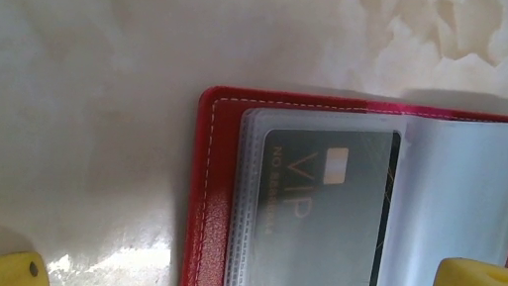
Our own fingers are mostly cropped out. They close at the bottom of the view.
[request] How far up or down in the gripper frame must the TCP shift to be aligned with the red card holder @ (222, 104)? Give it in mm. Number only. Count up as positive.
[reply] 34
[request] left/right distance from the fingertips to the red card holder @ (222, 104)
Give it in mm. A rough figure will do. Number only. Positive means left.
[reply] 5
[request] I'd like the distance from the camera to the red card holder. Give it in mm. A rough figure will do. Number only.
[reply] 101
